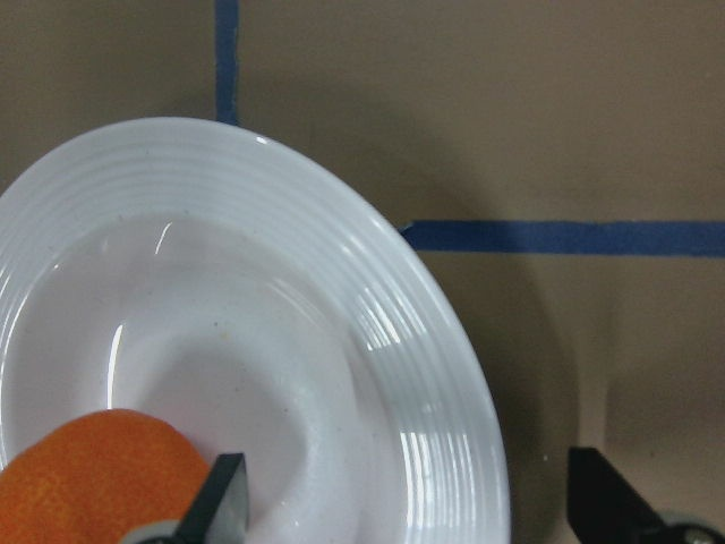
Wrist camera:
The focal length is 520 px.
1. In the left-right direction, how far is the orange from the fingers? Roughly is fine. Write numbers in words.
Left: nine centimetres
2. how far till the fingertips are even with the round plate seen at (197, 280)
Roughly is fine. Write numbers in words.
Three centimetres
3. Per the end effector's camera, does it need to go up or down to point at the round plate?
Up
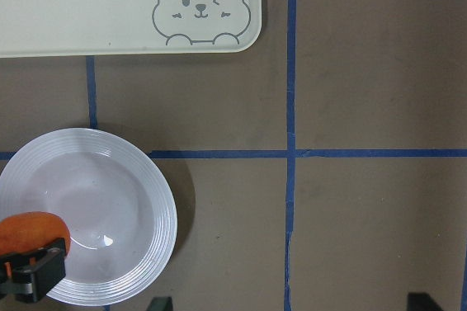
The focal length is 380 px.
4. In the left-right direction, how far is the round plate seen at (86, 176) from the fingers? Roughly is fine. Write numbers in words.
Left: twenty-three centimetres
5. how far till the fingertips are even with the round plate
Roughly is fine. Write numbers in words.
Thirty-two centimetres
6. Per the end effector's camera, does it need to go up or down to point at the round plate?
Up
